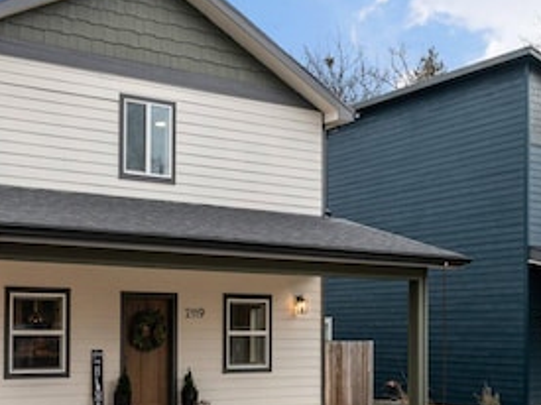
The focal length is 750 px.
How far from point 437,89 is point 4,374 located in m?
12.5

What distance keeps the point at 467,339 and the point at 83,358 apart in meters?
10.1

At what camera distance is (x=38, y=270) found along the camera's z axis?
9.83m

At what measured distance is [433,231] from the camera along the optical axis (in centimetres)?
1823

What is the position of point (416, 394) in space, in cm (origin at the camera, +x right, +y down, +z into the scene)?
(210, 283, 1133)

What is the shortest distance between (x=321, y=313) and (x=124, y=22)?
18.9ft

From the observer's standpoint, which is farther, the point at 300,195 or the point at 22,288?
the point at 300,195

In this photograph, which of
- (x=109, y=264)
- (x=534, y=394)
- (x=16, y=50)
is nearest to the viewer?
(x=109, y=264)

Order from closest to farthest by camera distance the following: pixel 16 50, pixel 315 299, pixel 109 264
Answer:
pixel 109 264 → pixel 16 50 → pixel 315 299

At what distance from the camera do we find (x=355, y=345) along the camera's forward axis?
13967 millimetres

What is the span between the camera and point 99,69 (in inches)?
426

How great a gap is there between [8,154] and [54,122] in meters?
0.82

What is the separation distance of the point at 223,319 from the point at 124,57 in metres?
4.29

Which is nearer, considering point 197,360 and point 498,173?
point 197,360

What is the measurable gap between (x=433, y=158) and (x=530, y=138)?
2312 mm

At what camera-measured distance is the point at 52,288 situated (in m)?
9.96

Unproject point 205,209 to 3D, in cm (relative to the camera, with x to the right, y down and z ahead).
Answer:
(-99, 10, 1131)

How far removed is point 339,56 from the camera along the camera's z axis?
3508 cm

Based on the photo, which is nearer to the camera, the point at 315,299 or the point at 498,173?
the point at 315,299

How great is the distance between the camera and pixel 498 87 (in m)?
17.3

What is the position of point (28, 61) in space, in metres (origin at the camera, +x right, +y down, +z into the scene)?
(-3.33, -1.95, 10.13)

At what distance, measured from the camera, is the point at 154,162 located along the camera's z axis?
11.3 m

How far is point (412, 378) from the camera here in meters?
11.5
